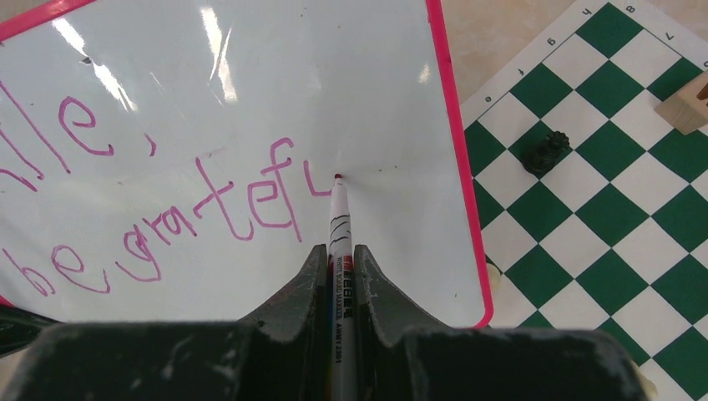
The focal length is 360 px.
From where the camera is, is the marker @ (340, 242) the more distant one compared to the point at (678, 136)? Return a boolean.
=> False
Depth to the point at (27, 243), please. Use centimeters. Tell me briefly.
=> The camera is separated from the point at (27, 243) by 23.5 cm.
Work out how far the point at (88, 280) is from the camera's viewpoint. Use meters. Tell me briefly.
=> Looking through the camera, the point at (88, 280) is about 0.252 m away.
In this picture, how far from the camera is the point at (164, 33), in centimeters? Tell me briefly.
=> Along the camera's viewing axis, the point at (164, 33) is 15.8 cm out.
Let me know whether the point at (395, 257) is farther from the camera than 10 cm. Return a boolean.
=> True
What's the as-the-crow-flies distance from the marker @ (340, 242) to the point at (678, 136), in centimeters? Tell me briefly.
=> distance from the marker @ (340, 242) to the point at (678, 136) is roughly 30.7 cm
